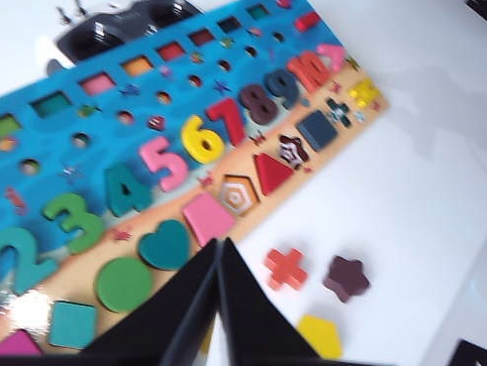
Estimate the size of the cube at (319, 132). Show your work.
True size ~ 3.5 cm
Endpoints: (307, 116), (328, 144)
Apparent size = sqrt((328 - 307)**2 + (144 - 116)**2) = 35 px
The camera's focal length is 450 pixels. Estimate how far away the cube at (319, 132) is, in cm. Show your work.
Distance = focal length * true size / apparent size = 450 * 3.5 / 35 = 45.0 cm
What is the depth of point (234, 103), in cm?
42.6
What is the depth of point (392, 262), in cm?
41.1
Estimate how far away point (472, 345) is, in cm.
41.3
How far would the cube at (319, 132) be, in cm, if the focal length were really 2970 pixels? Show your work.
Distance = focal length * true size / apparent size = 2970 * 3.5 / 35 = 297.0 cm
